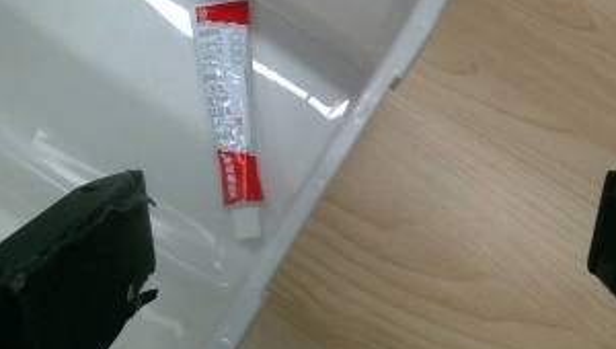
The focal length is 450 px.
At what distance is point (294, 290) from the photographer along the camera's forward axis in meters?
0.246

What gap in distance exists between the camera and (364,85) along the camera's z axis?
0.248 m

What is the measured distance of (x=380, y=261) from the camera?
245 mm

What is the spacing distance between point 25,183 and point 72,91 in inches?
2.22

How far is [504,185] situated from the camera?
0.805ft

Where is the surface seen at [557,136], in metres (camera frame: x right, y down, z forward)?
(0.143, -0.022, 0.246)

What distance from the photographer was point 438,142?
0.813ft

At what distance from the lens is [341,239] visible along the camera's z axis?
0.247 metres

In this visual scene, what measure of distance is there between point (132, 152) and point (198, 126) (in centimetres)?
3.9

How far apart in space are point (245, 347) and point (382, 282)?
0.082 m

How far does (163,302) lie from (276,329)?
6.2 centimetres

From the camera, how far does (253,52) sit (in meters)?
0.252

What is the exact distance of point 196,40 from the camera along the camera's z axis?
254 mm

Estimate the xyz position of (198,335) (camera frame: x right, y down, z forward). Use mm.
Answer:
(-58, 86, 245)
